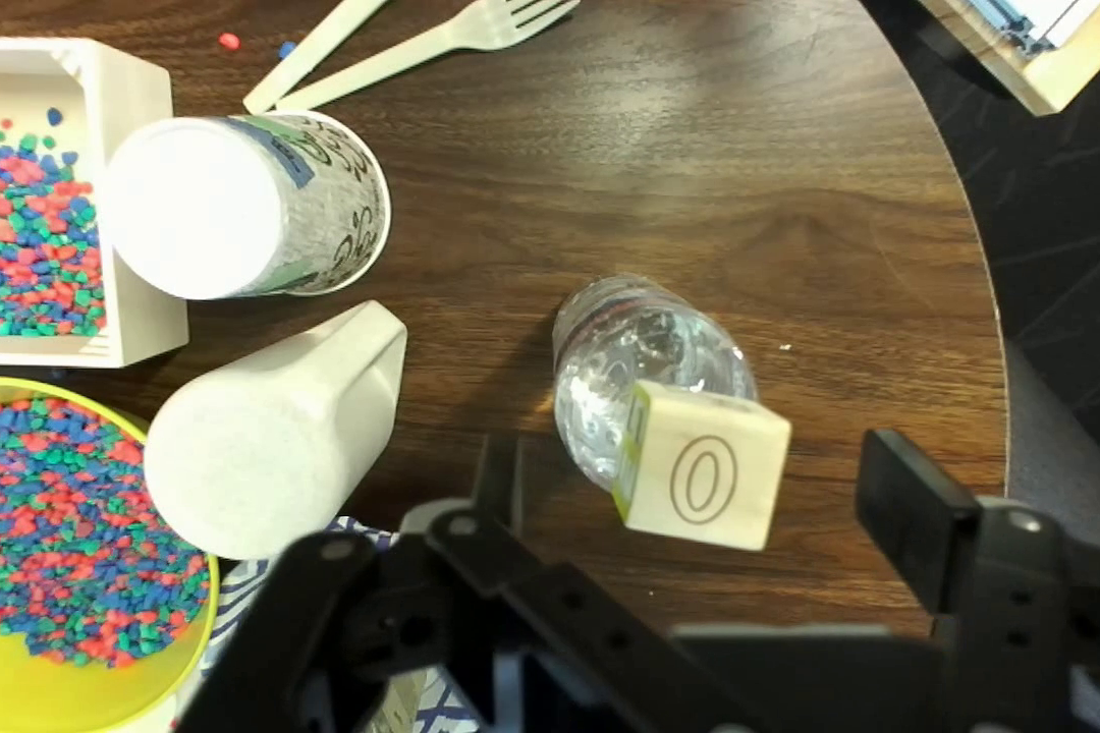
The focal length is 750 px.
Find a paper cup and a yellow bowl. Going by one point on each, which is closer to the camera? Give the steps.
Paper cup: at (336, 204), depth ≈ 30.6 cm
Yellow bowl: at (52, 570), depth ≈ 38.6 cm
Comparison: 30.6 < 38.6
Closer to the camera: paper cup
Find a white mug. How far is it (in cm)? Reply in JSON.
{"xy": [277, 437], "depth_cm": 28.5}
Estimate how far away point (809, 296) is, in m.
0.381
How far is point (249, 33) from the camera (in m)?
0.351
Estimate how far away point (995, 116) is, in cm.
133.8
